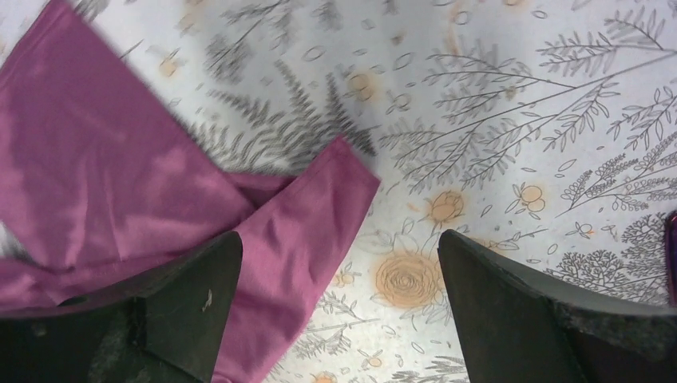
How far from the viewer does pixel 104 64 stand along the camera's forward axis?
0.636 ft

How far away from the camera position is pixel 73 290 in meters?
0.26

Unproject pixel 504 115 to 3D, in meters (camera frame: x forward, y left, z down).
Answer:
(0.171, -0.081, -0.040)

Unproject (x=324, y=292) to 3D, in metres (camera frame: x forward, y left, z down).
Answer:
(0.224, 0.011, 0.063)

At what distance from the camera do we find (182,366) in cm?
9.5

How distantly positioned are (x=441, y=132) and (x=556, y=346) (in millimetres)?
128

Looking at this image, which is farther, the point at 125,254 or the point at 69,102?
the point at 125,254

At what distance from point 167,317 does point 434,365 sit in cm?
21.2

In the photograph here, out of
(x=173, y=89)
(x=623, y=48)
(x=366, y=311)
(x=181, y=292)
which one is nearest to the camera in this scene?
(x=181, y=292)

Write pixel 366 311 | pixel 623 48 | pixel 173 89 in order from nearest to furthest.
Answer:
pixel 623 48
pixel 173 89
pixel 366 311

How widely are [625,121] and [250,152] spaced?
19.3 centimetres

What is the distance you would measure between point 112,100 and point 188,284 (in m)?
0.16

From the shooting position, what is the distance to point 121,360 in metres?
0.07

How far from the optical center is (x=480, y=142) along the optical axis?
17.8 centimetres

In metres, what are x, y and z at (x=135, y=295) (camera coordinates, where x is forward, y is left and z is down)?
(0.078, 0.047, 0.023)

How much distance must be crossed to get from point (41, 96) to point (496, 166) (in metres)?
0.27

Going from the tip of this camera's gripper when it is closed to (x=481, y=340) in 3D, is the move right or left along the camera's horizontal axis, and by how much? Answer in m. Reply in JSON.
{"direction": "right", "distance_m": 0.043}

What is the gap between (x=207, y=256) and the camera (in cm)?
11.3

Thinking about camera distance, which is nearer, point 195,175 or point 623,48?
point 623,48

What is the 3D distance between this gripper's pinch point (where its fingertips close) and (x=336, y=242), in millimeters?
63

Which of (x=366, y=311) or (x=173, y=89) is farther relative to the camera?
(x=366, y=311)

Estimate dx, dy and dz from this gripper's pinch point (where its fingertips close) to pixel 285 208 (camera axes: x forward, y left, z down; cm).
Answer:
(4.8, 3.1, -1.1)

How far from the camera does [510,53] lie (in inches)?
6.28

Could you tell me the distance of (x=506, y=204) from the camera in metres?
0.19

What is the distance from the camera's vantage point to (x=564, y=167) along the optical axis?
0.18 meters

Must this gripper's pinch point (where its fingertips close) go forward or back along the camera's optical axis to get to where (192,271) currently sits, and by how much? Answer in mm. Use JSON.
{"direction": "back", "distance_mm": 48}

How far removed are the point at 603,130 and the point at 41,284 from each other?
1.270 feet
